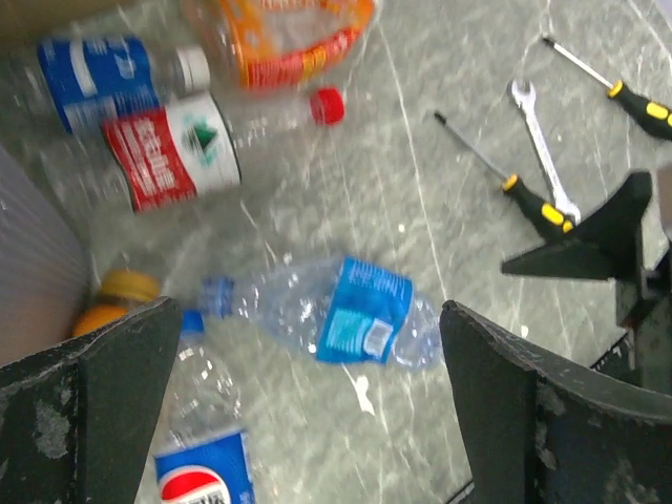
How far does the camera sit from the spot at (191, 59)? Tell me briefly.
Roughly 350 millimetres.
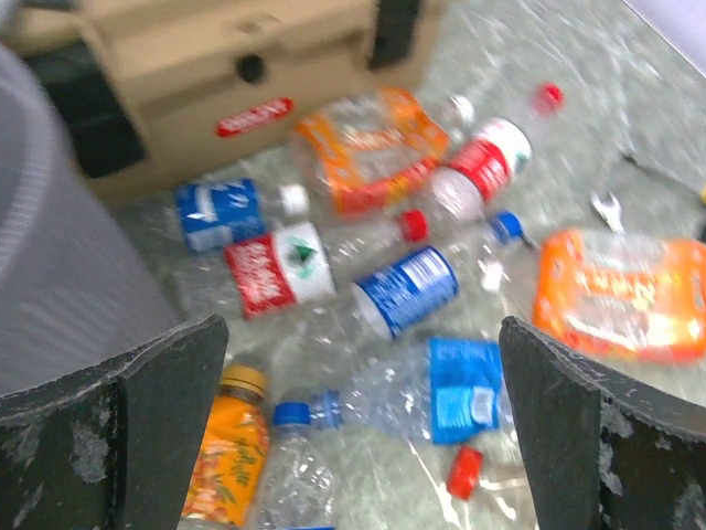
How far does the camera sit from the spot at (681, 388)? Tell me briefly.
Roughly 437 millimetres.
